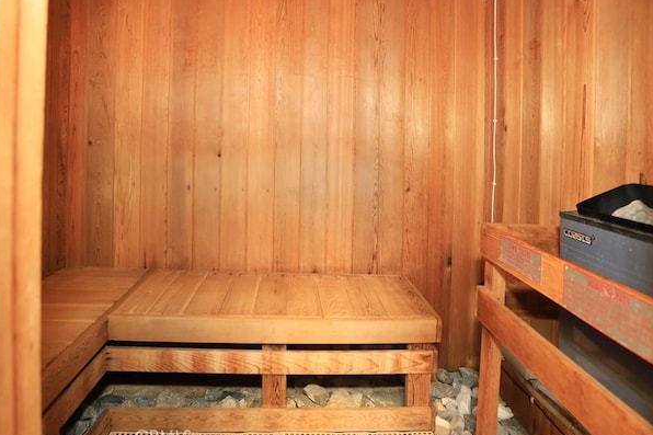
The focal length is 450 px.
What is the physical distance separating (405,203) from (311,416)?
1101mm

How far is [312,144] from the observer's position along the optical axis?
2229 millimetres

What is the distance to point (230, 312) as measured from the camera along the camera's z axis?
5.60 feet

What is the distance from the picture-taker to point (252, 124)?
7.27 ft

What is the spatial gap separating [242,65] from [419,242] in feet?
4.11

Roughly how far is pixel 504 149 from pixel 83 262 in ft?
7.04

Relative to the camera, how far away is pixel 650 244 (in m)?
0.86

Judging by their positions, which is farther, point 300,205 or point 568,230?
point 300,205

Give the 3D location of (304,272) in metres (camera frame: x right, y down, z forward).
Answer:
(-0.11, 0.28, 2.26)

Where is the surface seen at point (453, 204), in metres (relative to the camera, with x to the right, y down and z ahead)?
(0.64, -0.07, 2.28)

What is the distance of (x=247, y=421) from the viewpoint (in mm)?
1693

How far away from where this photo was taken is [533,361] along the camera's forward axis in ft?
3.59

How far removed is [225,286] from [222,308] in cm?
26

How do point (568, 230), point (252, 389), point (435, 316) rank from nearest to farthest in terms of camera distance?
1. point (568, 230)
2. point (435, 316)
3. point (252, 389)

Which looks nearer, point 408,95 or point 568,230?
point 568,230

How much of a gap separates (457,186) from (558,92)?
2.19ft

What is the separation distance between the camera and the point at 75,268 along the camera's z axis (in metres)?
2.20

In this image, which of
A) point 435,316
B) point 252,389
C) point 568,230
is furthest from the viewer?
point 252,389

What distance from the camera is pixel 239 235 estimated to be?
2.25 m

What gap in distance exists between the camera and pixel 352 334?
1.70 metres

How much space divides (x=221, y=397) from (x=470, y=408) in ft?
3.61

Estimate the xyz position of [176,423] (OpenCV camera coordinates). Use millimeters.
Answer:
(-564, 776, 1686)

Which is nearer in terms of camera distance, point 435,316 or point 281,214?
point 435,316
